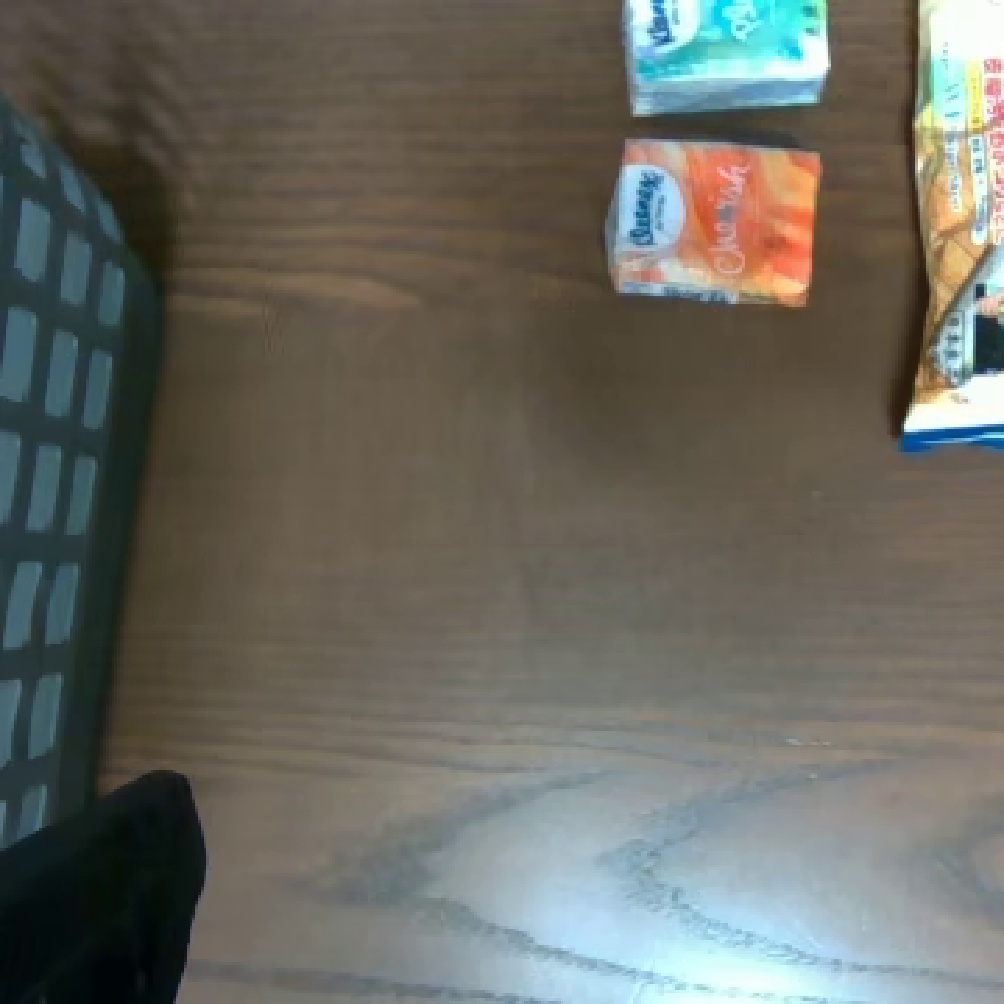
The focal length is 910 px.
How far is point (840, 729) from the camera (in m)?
0.329
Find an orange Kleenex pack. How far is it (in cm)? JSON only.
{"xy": [715, 199], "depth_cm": 32.6}
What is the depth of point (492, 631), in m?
0.339
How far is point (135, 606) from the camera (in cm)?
34.6
